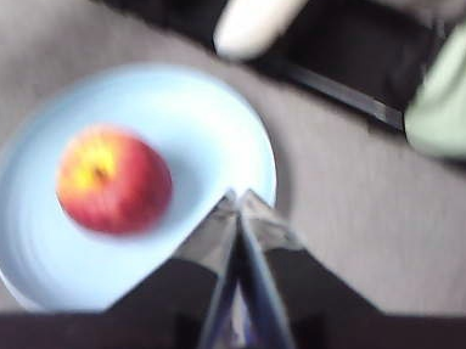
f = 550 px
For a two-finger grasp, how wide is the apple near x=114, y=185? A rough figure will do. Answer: 7 centimetres.
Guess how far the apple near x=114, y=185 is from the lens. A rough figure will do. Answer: 33 centimetres.
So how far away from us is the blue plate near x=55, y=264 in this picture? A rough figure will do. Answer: 37 centimetres.
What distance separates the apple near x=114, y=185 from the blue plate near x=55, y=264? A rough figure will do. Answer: 9 centimetres.
